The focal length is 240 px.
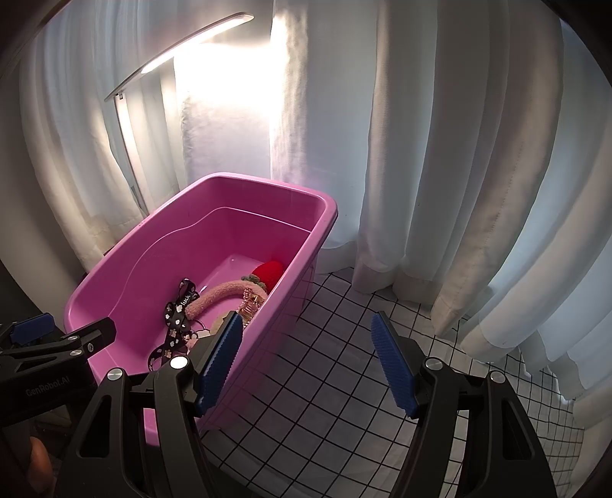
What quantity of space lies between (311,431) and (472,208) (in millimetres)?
374

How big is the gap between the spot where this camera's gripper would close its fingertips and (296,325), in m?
0.275

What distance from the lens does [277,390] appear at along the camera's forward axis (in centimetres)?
31.4

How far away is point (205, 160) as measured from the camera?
0.400 m

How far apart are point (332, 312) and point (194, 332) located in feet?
0.823

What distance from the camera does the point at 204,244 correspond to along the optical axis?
417mm

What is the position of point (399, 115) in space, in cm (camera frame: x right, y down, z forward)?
(10.2, -16.0, 21.0)

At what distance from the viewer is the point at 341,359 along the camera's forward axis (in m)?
0.350

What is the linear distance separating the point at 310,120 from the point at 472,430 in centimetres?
32.4

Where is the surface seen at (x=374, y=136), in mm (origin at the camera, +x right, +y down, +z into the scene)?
(79, -146, 241)

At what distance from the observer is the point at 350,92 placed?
0.754ft

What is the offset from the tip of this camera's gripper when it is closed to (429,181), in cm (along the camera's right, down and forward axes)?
(15.6, -13.8, 13.1)

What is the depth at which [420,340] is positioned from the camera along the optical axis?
0.367 metres

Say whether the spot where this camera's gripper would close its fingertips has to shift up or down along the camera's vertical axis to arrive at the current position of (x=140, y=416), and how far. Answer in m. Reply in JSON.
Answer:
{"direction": "down", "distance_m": 0.023}

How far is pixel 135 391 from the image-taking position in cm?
5.8

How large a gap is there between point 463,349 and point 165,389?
0.458 meters

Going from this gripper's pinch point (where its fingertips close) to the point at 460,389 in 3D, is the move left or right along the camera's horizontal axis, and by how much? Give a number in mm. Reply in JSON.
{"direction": "right", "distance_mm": 54}

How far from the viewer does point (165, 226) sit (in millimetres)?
324

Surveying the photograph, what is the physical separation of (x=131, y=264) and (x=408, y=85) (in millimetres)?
429

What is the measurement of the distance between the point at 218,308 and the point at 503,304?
479 millimetres

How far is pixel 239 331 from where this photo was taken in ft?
0.349

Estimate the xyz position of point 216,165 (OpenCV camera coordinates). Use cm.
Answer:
(-18.2, -19.2, 42.0)

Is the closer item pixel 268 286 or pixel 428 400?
pixel 428 400

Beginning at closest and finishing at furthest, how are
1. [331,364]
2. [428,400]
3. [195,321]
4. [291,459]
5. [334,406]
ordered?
[428,400], [291,459], [334,406], [331,364], [195,321]

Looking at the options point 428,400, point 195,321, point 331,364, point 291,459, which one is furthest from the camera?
point 195,321

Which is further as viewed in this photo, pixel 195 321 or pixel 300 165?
pixel 195 321

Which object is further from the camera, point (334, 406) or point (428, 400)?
point (334, 406)
